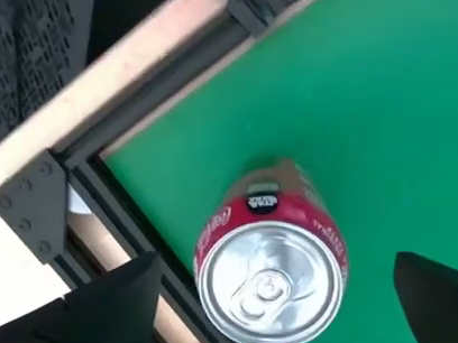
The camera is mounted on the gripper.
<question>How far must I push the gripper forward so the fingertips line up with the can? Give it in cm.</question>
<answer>About 1.4cm.</answer>
